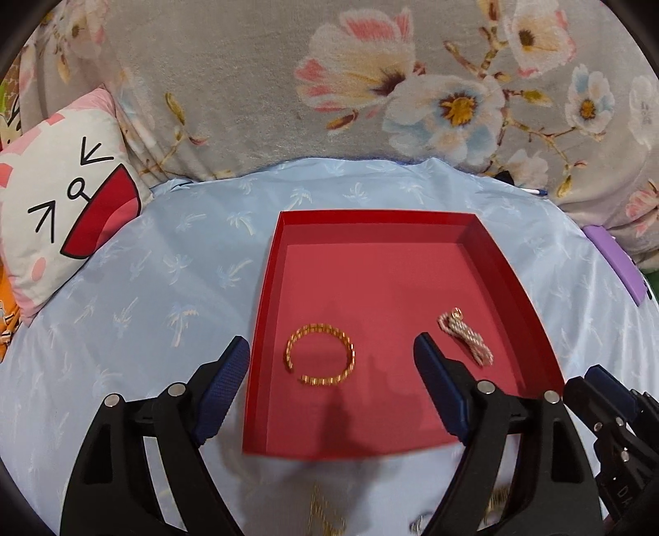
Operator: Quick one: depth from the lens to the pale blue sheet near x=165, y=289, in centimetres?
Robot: 25.4 cm.
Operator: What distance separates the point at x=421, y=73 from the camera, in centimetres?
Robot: 27.8 cm.
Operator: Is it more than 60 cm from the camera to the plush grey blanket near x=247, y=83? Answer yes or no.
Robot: No.
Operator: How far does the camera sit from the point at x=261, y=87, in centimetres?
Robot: 30.8 cm.
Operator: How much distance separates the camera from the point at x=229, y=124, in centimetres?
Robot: 35.7 cm.
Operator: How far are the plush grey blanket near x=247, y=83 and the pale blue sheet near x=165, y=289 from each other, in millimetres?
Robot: 319 mm.
